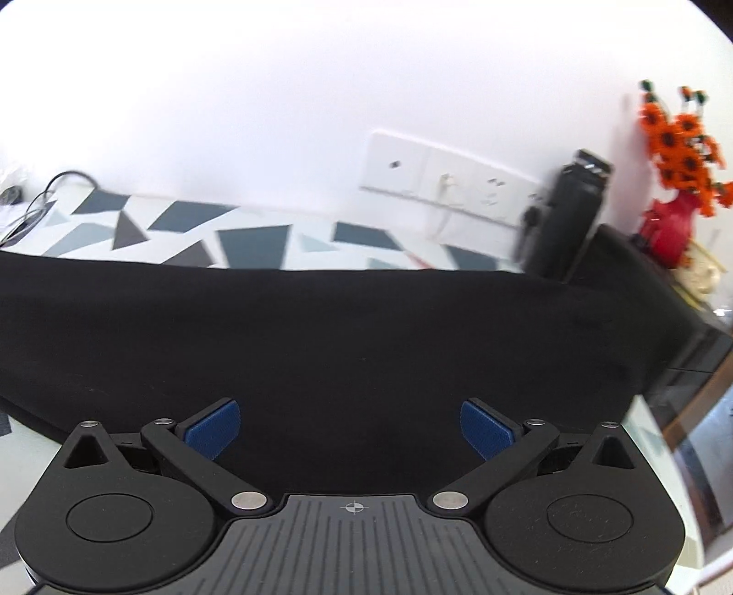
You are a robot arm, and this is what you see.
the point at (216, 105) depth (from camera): 40.4 cm
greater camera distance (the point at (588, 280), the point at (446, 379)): The point at (588, 280)
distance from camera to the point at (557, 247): 46.6 cm
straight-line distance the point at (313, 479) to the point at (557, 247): 49.2 cm
